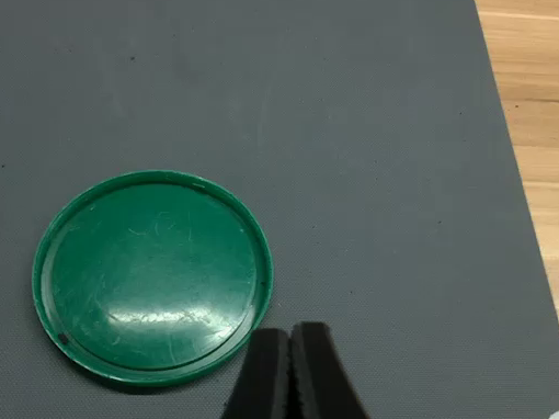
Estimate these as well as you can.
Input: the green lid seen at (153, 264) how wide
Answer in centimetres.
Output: around 8.7 centimetres
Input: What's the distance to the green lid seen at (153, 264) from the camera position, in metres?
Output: around 0.252 metres
